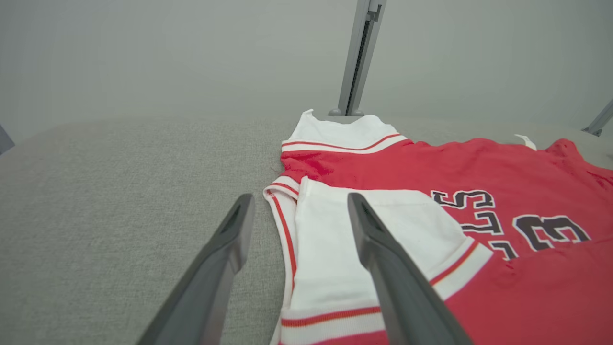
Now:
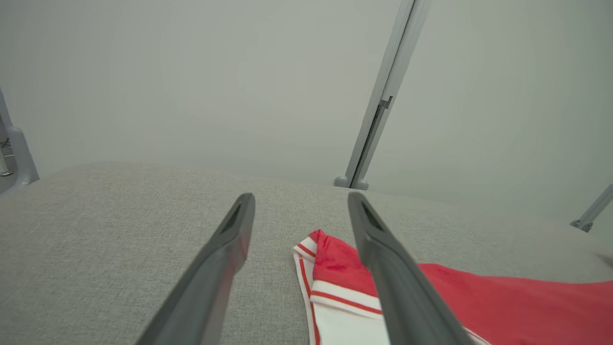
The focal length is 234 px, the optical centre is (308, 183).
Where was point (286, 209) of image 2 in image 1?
[267, 141]
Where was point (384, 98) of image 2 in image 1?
[372, 9]
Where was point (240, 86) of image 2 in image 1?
[204, 15]
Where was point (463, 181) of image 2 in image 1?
[467, 97]
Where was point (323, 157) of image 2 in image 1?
[312, 89]
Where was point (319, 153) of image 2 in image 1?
[306, 84]
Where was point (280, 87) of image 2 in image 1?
[250, 9]
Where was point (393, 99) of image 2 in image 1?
[382, 9]
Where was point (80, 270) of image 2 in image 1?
[50, 226]
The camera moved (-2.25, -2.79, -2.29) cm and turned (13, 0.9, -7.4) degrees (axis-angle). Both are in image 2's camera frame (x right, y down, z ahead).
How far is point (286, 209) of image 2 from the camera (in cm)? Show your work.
Same point in image 1: (267, 141)
Lens distortion: small
Corrected for the turn = (267, 141) rotated by (-13, -0.9, 7.4) degrees = (266, 189)
Parallax in x = 266 − 286 = -20 px
Pixels from centre = 266 − 308 = -42 px
Depth = (focal length × move right − pixels from centre × move ahead) / parallax = (234 × (-2.25) − (-42) × (-2.29)) / (-20) = (-526.5 − 96.18) / (-20) = -622.68 / (-20) = 31.1 cm
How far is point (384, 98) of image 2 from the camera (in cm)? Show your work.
Same point in image 1: (372, 9)
Lens distortion: small
Corrected for the turn = (372, 9) rotated by (-13, -0.9, 7.4) degrees = (377, 89)
Parallax in y = 89 − 98 = -9 px, too small to triangulate
Estimated depth ≈ 64.0 cm
